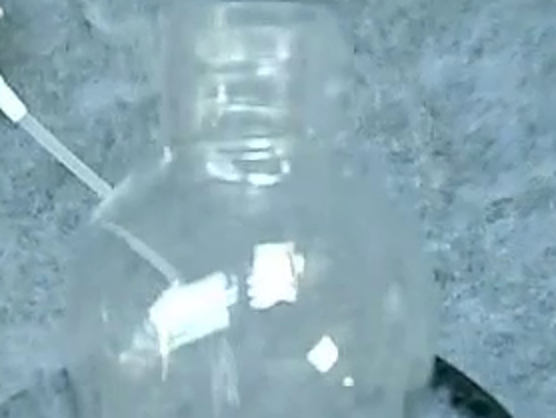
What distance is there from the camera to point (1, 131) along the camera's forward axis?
0.187 meters

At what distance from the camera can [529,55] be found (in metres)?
0.188

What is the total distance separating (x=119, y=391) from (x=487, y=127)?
110 millimetres

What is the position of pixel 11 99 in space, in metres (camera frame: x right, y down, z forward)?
(-0.053, -0.022, 0.175)

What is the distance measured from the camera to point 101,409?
0.115 meters

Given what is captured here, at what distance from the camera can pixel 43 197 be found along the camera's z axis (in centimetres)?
19.4

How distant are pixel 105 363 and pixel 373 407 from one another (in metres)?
0.035

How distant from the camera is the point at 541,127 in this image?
0.195 metres

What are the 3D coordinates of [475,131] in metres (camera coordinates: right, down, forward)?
(0.040, -0.016, 0.194)

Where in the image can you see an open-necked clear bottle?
[253, 279]

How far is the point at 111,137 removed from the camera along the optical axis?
18.9 cm

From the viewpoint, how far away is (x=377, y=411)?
115 mm

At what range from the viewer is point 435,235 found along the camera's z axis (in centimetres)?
20.4

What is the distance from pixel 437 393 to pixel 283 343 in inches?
0.85

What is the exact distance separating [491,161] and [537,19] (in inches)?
1.17
